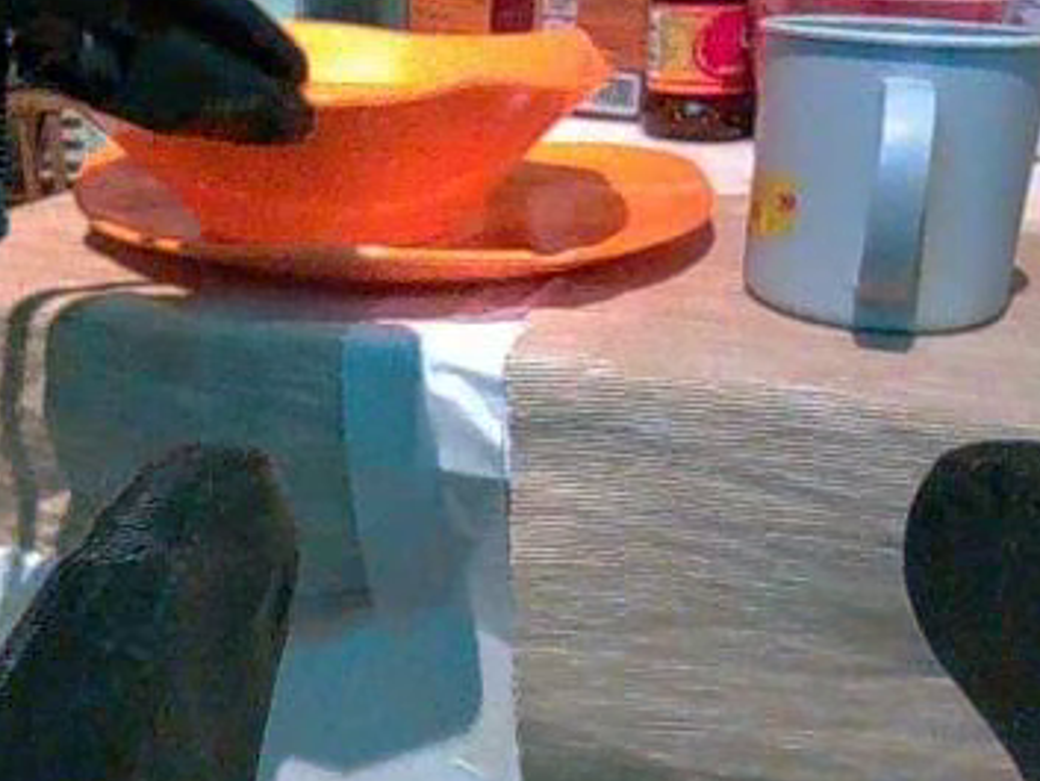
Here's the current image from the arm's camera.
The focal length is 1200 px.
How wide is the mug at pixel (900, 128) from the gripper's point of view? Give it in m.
0.071 m
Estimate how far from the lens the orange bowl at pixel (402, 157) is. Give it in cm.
31.7 cm
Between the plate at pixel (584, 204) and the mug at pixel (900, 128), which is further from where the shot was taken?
the plate
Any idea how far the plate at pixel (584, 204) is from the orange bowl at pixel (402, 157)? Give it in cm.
9.8 cm
